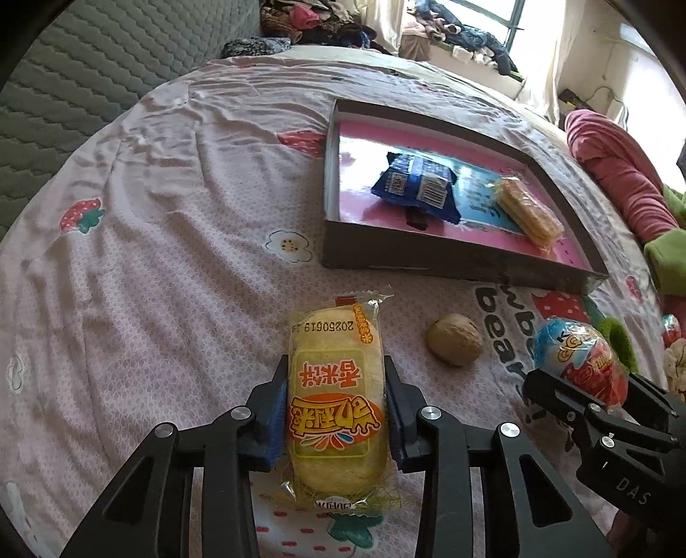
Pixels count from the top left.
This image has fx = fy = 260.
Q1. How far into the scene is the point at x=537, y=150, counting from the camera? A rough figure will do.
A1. 40 cm

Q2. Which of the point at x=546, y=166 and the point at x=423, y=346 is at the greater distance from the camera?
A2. The point at x=546, y=166

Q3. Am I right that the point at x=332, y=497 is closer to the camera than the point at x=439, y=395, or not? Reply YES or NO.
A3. YES

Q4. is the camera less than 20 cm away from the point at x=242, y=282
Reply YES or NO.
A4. YES

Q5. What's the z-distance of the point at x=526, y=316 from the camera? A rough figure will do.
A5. 17 cm

